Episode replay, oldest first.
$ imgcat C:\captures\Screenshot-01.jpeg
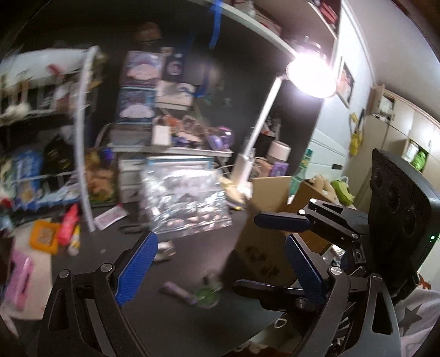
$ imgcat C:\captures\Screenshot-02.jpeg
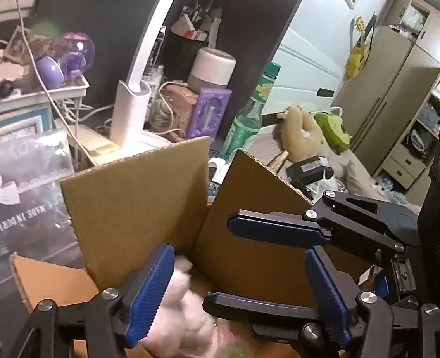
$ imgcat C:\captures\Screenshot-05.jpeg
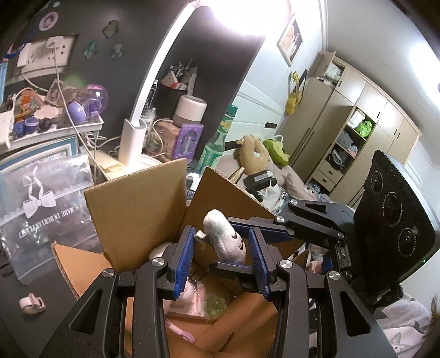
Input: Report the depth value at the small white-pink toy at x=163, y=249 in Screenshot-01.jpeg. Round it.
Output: 0.28 m
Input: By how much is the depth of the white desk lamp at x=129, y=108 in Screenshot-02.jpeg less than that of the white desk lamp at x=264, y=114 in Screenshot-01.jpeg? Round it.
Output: 0.15 m
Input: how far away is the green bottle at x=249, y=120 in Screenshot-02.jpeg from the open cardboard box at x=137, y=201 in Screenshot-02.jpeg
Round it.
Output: 0.29 m
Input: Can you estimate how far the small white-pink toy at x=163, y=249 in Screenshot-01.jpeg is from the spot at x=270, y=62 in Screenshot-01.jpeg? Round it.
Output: 0.71 m
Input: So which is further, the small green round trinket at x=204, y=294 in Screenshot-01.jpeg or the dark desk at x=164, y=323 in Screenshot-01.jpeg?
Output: the small green round trinket
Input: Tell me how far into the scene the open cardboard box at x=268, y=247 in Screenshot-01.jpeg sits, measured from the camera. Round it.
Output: 0.28 m
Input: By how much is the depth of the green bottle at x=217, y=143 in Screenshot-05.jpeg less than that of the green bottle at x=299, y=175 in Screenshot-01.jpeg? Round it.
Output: 0.15 m
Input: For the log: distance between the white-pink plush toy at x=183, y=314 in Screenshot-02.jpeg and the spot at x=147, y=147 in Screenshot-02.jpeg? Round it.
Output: 0.33 m
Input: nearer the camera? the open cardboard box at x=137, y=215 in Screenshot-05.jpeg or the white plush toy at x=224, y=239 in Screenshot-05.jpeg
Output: the white plush toy
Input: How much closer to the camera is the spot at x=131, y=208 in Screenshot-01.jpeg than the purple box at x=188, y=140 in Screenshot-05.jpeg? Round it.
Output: 0.11 m
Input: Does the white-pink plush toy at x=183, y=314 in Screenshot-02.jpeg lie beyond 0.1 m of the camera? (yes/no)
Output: yes
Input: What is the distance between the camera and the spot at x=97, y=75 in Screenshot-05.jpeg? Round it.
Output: 0.28 m
